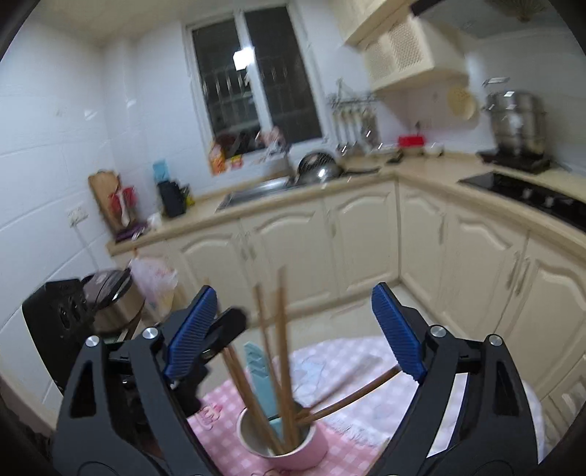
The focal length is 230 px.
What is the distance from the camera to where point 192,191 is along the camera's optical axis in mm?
1539

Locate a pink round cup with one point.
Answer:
(296,454)

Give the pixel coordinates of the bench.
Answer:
(352,421)

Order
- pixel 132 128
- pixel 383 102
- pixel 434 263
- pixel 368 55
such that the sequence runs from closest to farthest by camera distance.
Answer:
pixel 434 263 → pixel 132 128 → pixel 368 55 → pixel 383 102

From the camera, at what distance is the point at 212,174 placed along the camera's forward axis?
5.087 ft

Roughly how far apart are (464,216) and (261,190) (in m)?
1.129

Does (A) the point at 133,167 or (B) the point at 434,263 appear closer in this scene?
(B) the point at 434,263

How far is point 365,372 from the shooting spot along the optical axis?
0.287 m

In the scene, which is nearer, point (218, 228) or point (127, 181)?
point (218, 228)

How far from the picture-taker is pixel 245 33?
4.169 feet

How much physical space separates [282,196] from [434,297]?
963 millimetres

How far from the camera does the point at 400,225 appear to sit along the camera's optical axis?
3.968 ft

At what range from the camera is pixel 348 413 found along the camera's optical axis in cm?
22.6

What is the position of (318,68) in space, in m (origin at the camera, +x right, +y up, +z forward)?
(0.171, 1.170, 1.389)

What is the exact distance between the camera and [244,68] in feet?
4.556

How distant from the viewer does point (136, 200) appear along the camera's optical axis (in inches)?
49.49

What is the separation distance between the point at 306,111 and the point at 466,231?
4.558ft

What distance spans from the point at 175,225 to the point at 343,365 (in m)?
1.111

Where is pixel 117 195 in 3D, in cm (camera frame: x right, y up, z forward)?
(-101.3, 17.2, 99.2)
